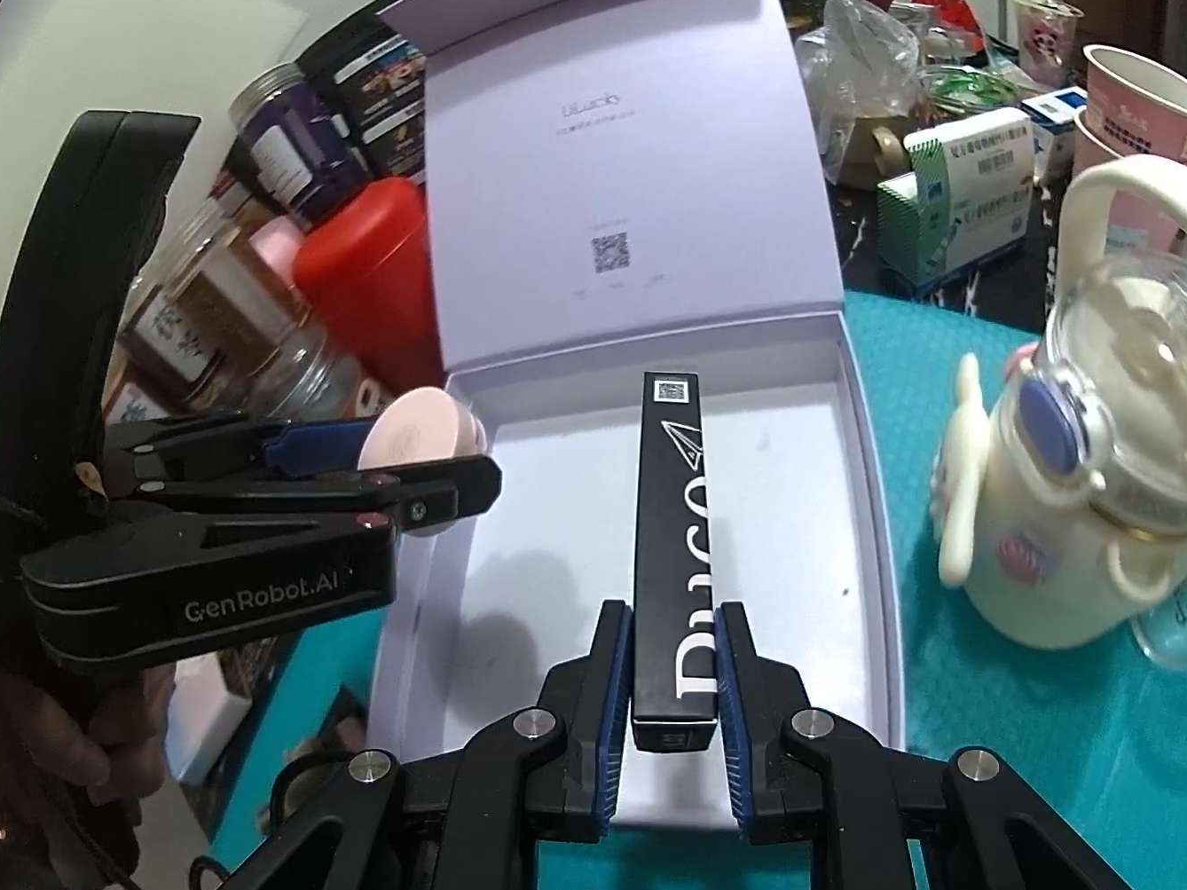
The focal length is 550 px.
- How far off is the long black stick box at (676,689) from the white box at (612,76)? (Unit: centimeters)
- 29.3 cm
- Is the long black stick box at (676,689) small enough across to fit a 3 cm opening?
- yes
- Compare the depth of the white box at (612,76) and the long black stick box at (676,689); which is closer to the camera?
- the long black stick box
